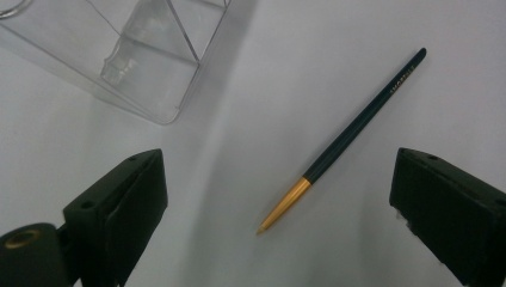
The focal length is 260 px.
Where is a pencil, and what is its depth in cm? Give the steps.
Location: (320, 165)
Edge pixels: (257, 234), (425, 52)
Size in the image = √((425 - 257)² + (234 - 52)²) = 248 px
Physical size ≈ 14.8 cm
Distance = focal length · physical size / size in the image = 260 · 14.8 / 248 = 15.5 cm
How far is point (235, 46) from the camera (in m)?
0.16
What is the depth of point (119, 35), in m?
0.16
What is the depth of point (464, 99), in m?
0.15
